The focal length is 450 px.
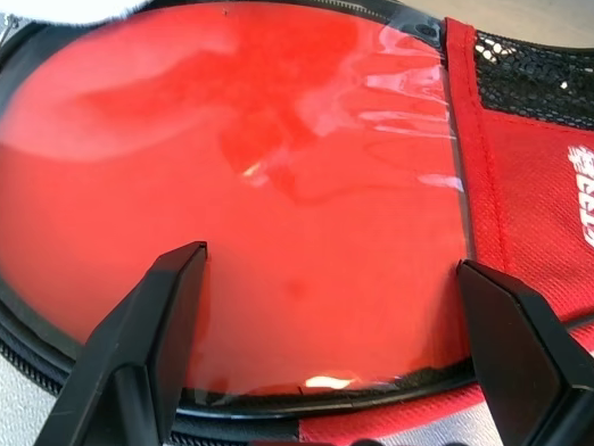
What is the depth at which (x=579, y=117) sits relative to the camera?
0.168 metres

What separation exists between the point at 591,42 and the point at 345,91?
14.5cm

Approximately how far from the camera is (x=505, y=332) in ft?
0.314

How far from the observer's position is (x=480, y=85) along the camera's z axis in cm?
17.2

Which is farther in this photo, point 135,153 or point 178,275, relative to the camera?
point 135,153

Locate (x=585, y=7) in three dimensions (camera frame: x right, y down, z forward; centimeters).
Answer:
(14.6, -10.9, 23.2)

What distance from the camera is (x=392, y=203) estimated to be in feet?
0.453

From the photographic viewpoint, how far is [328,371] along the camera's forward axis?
0.116m

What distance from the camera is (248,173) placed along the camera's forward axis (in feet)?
0.463

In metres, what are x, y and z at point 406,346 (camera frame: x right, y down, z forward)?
(0.030, 0.033, 0.120)

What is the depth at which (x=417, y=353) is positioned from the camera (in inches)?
4.70

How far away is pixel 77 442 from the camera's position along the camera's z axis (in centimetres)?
6.1

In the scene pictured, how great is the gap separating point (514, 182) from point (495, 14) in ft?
0.398

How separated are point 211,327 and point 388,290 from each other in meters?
0.050

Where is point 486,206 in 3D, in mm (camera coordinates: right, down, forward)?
(60, -5, 143)

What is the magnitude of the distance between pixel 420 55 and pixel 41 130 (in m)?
0.133

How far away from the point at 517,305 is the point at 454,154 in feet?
0.227

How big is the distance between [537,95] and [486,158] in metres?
0.043

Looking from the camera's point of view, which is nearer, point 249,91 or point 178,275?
point 178,275

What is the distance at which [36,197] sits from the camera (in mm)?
135

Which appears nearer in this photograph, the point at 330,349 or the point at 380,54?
the point at 330,349
